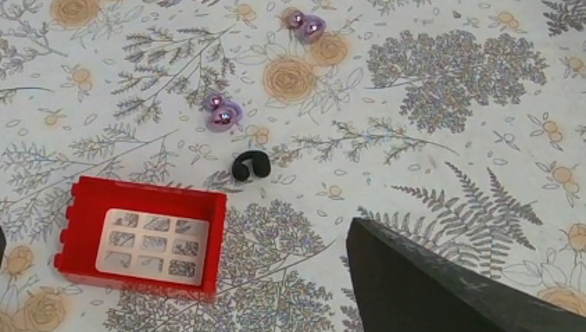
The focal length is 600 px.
Comparing the point at [15, 313] with the point at [474, 234], the nearer to the camera is the point at [15, 313].
distance from the point at [222, 156] to the point at [15, 299] is roughly 17.0 cm
Comparing the point at [370, 4] with the point at [15, 299], the nearer to the camera is the point at [15, 299].
